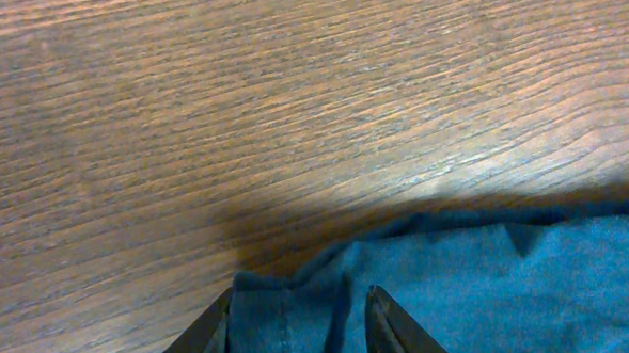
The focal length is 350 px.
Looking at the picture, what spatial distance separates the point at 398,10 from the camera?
0.424 ft

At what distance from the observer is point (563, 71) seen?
0.147 metres

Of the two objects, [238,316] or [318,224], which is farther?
[318,224]

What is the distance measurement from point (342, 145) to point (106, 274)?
88 mm

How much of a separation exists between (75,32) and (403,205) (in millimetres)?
122

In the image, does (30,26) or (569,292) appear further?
(569,292)

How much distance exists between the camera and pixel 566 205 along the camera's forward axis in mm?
147

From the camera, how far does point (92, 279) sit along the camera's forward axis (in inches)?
4.16

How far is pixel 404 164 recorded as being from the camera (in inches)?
5.11

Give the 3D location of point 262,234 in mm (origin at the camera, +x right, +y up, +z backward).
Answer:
(-18, -20, -118)

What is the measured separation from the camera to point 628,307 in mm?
144

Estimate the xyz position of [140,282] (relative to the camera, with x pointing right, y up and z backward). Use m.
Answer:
(-0.056, -0.034, -0.109)

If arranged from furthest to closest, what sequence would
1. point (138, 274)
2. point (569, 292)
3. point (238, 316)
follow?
point (569, 292)
point (138, 274)
point (238, 316)

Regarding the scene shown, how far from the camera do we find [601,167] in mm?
151

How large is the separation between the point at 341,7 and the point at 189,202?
3.38 inches

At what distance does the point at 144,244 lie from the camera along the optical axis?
109mm

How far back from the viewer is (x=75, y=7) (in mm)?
105

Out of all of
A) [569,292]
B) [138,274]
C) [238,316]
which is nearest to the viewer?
[238,316]

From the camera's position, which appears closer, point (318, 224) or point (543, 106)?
point (318, 224)

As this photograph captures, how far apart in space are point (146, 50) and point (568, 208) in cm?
17.3

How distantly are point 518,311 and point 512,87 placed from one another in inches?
3.48

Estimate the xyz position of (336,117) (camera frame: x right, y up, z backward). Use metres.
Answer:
(0.008, 0.021, -0.124)

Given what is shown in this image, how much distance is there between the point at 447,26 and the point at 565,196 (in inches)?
3.42
